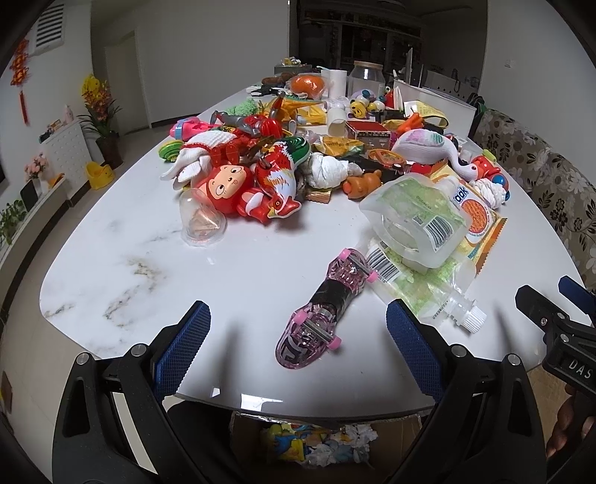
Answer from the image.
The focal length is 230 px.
Tell me the distance from the viewpoint to point (158,96).
About 245.6 cm from the camera.
Check if point (479,274) is closer to camera than point (187,87).
yes
Tell me the distance from the viewpoint to point (162,162).
Roughly 30.8 cm.
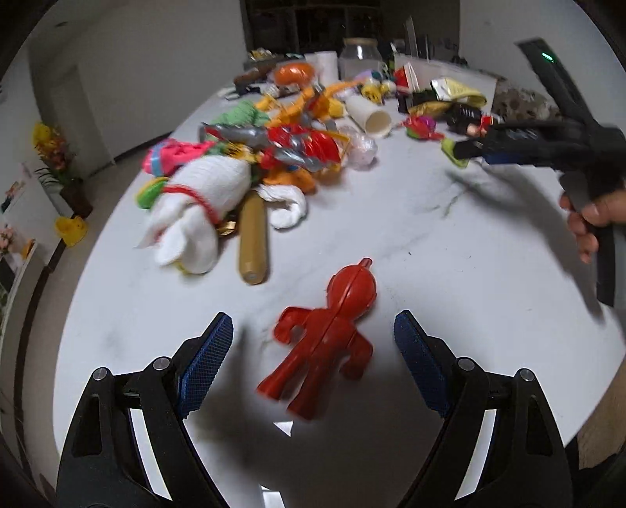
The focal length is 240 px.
Tell me the distance from the viewpoint to point (185,343).
About 8.3 cm from the camera.
Check if point (209,379) is closer to camera than point (168,191).
yes
Tell me the distance from the viewpoint to point (445,189).
Roughly 20.0 cm.
